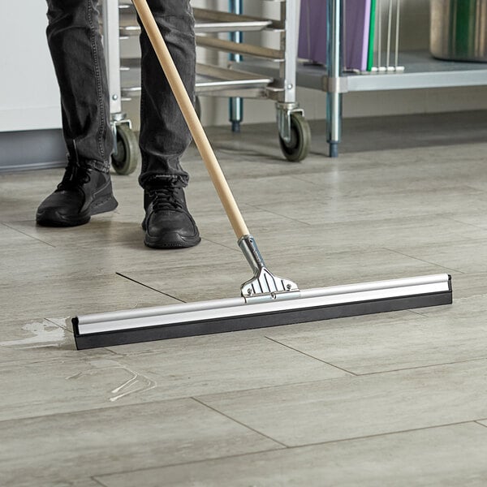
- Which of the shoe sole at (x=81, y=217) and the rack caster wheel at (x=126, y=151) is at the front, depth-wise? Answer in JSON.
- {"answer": "shoe sole"}
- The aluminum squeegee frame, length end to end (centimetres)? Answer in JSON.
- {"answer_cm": 74}
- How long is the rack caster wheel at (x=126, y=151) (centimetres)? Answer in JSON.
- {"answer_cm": 15}
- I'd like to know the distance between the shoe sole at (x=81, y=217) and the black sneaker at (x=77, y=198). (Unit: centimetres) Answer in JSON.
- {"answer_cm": 5}
